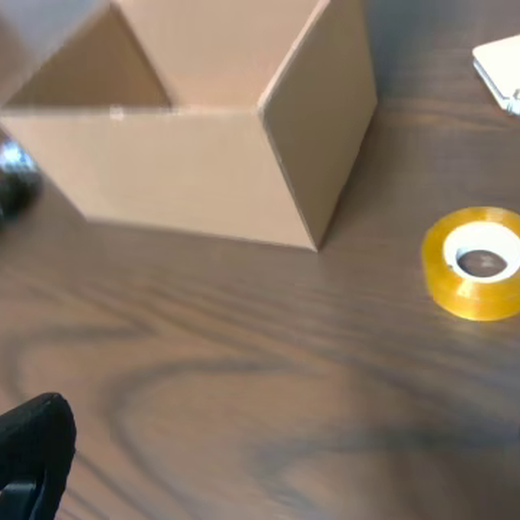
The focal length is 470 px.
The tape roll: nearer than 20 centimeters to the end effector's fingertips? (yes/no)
yes
